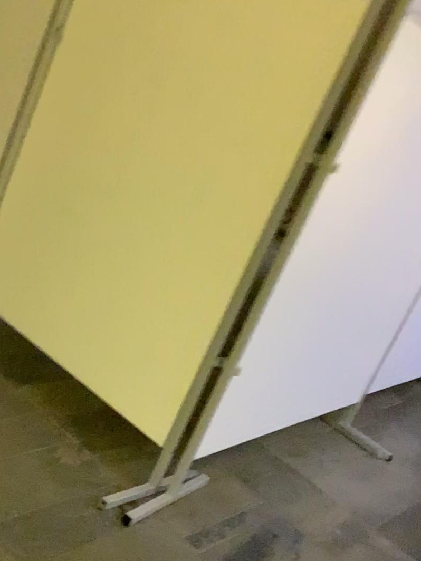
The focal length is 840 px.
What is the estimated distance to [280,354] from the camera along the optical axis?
251cm

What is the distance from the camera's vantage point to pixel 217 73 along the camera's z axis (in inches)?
88.2

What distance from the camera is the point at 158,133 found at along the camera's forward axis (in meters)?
2.35

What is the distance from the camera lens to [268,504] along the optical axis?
2.61 metres

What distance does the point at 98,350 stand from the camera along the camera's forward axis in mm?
2478

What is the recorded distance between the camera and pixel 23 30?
99.7 inches

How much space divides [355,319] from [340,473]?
58 centimetres

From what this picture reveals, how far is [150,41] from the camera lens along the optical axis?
2361mm

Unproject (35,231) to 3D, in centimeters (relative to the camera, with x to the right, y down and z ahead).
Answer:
(-55, -15, 261)

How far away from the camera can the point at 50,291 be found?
258cm

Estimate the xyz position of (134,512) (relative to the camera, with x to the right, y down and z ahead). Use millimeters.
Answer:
(-205, 625, 2256)

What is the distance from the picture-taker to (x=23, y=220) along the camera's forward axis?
2.63m

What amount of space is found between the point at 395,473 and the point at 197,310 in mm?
1369

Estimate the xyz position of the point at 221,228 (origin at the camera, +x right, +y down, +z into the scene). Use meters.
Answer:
(0.03, -0.14, 2.24)
